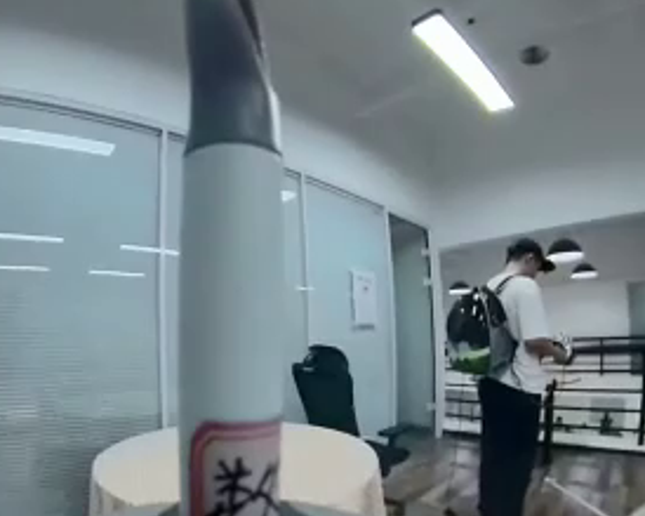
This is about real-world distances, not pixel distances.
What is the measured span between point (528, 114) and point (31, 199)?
4.37 m

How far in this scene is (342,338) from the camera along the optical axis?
8.965ft

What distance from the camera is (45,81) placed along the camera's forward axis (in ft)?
4.96

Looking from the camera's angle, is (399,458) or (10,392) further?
(399,458)

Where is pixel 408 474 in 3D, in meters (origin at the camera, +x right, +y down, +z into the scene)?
(0.774, 1.716, 2.605)

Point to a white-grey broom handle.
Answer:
(229, 305)

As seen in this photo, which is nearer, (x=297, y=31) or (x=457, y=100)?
(x=297, y=31)

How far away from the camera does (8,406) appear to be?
42.36 inches

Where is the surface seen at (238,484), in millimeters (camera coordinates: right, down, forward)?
(-15, 46, 61)

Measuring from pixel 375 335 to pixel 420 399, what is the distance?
121.0 cm

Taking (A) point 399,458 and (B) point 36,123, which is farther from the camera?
(A) point 399,458

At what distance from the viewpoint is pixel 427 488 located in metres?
2.32

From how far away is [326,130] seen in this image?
124.43 inches

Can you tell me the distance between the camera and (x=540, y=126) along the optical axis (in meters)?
3.56

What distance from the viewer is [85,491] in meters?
1.21

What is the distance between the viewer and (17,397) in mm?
1117

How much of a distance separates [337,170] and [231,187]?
3.16 meters

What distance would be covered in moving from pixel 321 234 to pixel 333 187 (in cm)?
47.3
